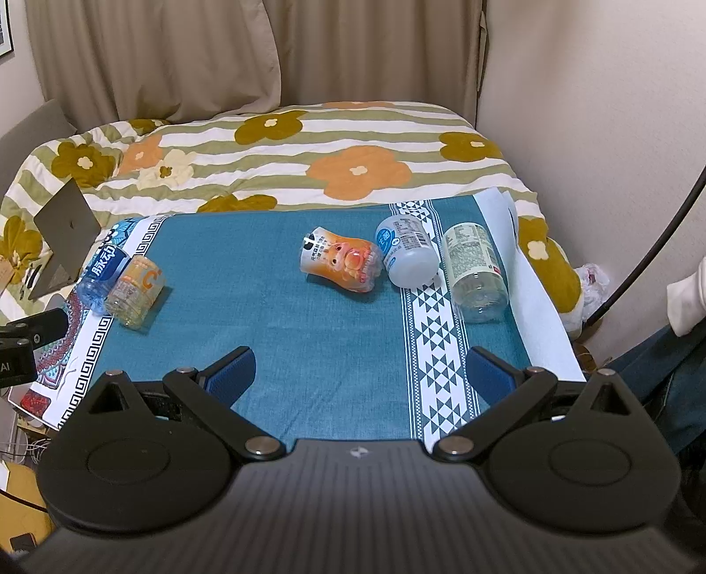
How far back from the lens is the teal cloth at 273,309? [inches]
15.0in.
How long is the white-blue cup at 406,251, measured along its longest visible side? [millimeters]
92mm.
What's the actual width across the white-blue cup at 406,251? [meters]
0.059m.
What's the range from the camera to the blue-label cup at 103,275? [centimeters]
34.9cm.
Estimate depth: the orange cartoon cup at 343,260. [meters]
0.361m.
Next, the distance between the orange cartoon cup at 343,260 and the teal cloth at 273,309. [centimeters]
10.4cm.
